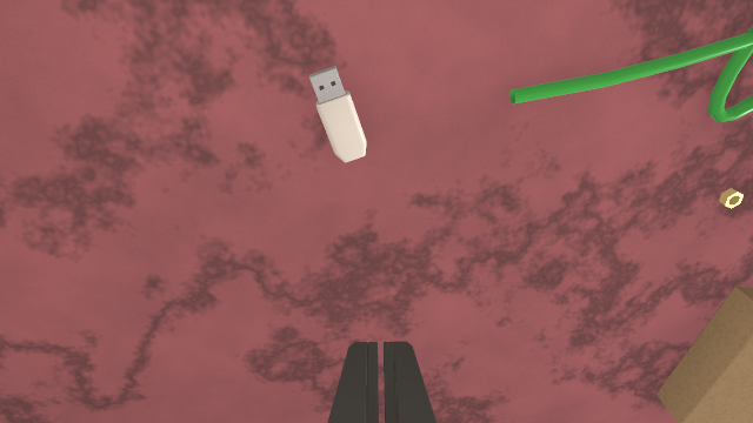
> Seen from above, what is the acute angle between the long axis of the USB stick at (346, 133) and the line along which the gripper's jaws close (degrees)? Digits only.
74
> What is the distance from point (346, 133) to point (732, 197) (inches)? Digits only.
9
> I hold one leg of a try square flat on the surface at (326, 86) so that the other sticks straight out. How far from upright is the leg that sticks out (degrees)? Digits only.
0
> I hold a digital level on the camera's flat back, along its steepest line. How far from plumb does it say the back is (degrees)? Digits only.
58
